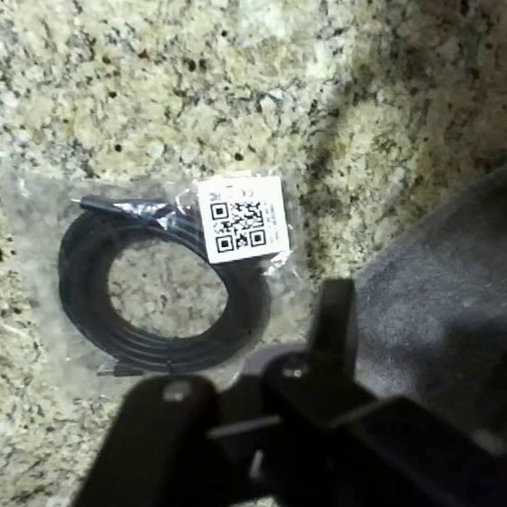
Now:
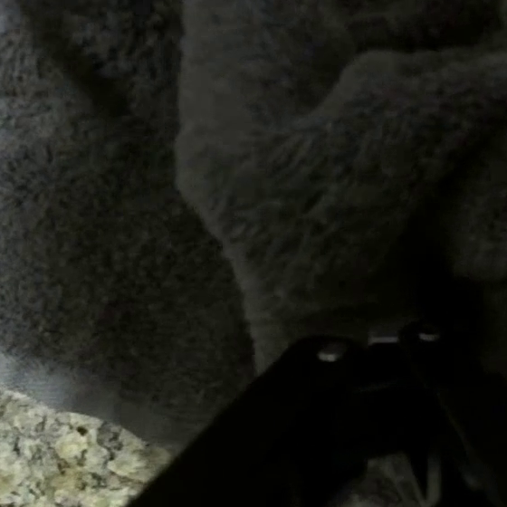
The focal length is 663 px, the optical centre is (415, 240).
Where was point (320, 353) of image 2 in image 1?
on the gripper
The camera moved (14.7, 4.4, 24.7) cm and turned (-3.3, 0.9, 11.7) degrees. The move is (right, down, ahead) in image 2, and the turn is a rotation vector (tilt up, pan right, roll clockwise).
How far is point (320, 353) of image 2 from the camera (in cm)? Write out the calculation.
Match in image 1: it moves with the camera, so can't triangulate
Depth: about 11.7 cm
